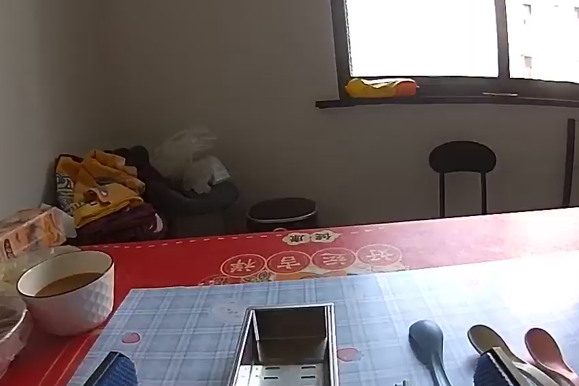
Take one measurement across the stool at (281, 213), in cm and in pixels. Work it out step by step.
Real span ≈ 22.9 cm
Edge pixels: (247, 216), (317, 211)
Apparent span = √((317 − 247)² + (216 − 211)²) = 70 px
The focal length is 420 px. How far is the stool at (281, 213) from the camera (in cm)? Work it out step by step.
Distance = focal length × real span / apparent span = 420 × 22.9 / 70 = 137.4 cm
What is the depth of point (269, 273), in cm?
63.4
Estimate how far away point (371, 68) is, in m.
1.485
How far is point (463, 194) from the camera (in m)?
1.462
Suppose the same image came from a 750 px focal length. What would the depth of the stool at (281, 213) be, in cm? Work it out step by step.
Distance = focal length × real span / apparent span = 750 × 22.9 / 70 = 245.4 cm
